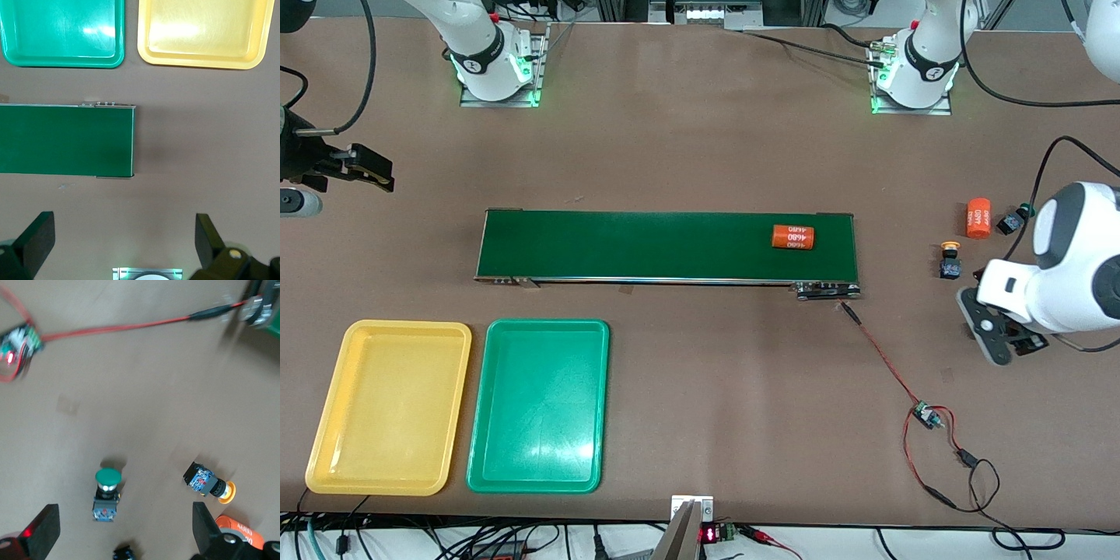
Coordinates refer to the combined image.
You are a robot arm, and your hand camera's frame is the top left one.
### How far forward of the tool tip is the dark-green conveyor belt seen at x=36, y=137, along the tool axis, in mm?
336 mm

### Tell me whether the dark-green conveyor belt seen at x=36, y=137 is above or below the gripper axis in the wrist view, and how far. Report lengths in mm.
up by 10 mm

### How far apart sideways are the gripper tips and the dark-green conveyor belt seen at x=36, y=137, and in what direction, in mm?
left by 207 mm

